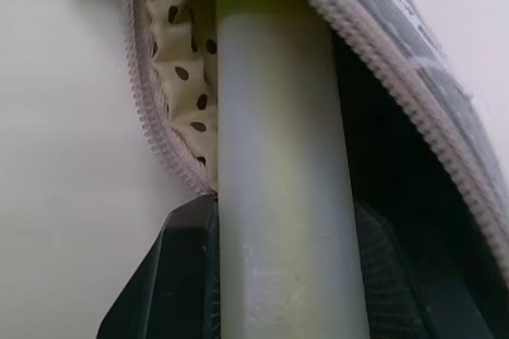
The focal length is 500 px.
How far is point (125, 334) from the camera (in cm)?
6.2
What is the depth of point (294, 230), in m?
0.08
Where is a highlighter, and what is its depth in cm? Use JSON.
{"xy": [284, 253], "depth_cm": 7.7}
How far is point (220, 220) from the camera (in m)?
0.08
